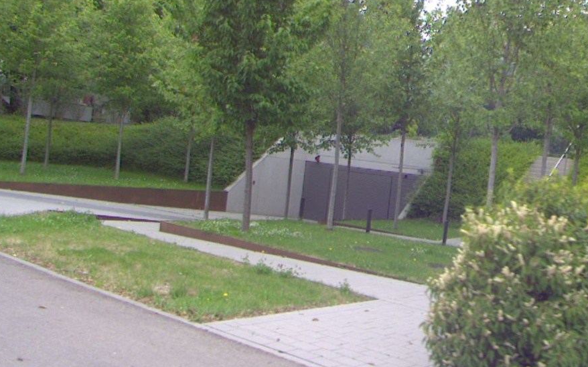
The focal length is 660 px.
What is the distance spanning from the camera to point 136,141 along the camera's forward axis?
101 feet

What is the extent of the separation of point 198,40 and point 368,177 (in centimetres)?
1559

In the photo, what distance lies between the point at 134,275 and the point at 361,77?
759cm

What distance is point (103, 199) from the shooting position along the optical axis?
2109 cm

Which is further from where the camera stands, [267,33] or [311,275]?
[267,33]

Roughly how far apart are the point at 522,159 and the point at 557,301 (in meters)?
19.0

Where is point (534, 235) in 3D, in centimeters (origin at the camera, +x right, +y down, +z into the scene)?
(142, 30, 373)

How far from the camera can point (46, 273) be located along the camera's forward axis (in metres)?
7.78

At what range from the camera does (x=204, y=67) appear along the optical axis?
11893 millimetres

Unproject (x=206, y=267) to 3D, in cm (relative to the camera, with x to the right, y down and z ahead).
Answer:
(-106, 103, 880)

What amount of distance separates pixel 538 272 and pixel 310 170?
82.2 feet

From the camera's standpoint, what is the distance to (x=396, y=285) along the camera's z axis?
345 inches

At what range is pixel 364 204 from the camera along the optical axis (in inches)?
1063

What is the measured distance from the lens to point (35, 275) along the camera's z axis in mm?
7660

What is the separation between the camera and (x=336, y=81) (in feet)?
52.5

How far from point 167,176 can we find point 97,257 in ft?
62.1

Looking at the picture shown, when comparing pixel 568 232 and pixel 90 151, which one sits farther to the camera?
pixel 90 151

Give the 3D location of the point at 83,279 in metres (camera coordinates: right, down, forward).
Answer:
(-2.16, 0.98, 7.60)

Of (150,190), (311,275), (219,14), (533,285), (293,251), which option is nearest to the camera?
(533,285)

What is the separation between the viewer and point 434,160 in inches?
884

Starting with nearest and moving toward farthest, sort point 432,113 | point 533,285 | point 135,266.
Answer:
point 533,285 → point 135,266 → point 432,113

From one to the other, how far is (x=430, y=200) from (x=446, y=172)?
5.02ft

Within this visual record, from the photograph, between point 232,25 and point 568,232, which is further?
point 232,25
